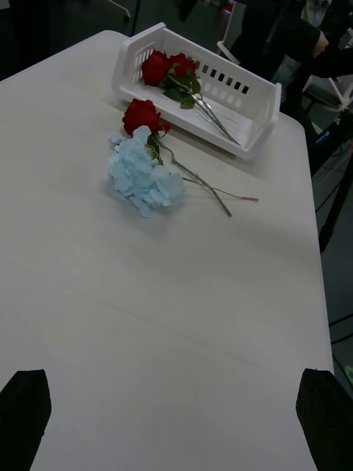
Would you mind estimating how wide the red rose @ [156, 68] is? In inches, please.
Around 2.2 inches
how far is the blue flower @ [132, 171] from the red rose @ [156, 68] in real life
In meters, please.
Around 0.405 meters
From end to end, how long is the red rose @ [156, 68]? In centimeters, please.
Around 8.4 centimeters
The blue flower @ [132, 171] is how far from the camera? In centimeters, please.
Around 45.0 centimeters
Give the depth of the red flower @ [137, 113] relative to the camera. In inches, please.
Around 22.1 inches
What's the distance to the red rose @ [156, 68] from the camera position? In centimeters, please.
Around 70.5 centimeters
